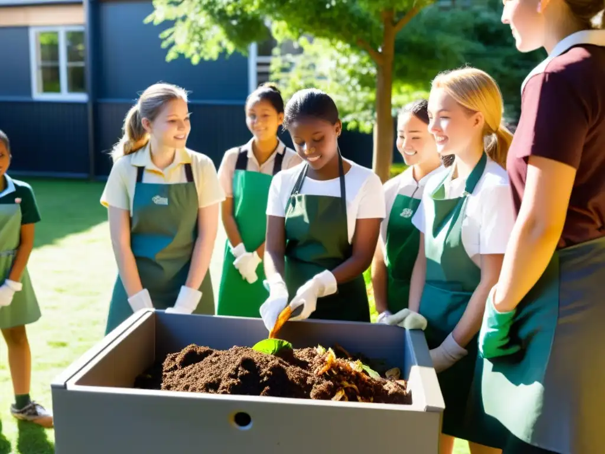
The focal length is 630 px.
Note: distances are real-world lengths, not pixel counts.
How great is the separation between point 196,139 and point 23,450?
30.4 ft

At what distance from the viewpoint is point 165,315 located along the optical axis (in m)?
1.68

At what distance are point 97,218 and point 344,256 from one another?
6723 mm

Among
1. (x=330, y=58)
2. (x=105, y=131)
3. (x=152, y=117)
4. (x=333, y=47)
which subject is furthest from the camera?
(x=105, y=131)

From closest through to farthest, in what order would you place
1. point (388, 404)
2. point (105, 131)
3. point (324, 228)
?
point (388, 404) → point (324, 228) → point (105, 131)

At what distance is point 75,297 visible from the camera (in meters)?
4.95

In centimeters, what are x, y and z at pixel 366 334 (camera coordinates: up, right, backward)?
(-28, 16, -163)

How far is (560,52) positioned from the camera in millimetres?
1285

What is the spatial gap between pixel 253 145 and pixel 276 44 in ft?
32.5

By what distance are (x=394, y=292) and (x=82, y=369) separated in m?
1.27

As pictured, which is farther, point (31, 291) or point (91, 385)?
point (31, 291)

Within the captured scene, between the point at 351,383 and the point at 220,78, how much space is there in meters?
11.2

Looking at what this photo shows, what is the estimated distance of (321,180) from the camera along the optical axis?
2094 millimetres

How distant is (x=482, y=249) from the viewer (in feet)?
5.51

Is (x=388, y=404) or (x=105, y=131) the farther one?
(x=105, y=131)

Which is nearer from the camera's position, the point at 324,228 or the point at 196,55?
the point at 324,228

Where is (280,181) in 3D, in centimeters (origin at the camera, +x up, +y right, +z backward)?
(15, -7, -215)

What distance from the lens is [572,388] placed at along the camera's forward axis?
129cm

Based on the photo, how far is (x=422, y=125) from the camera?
7.75 ft

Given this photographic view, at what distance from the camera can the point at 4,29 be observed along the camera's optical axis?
12.8 metres

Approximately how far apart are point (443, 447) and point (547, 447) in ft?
2.62

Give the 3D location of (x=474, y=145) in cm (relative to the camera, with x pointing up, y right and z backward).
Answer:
(23, 49, -178)

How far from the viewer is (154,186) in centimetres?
244
